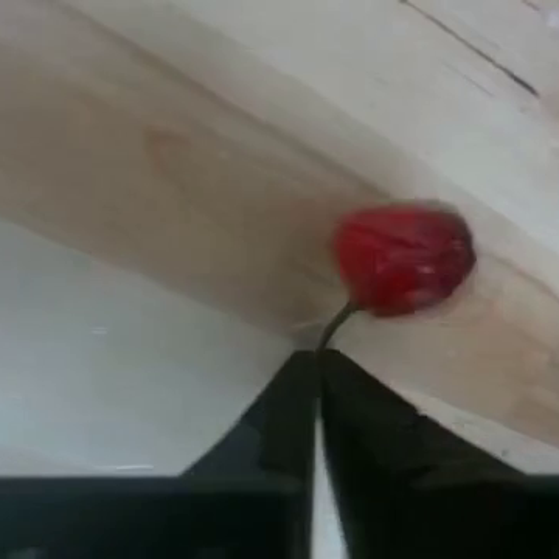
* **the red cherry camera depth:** 0.095 m
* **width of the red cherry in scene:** 0.027 m
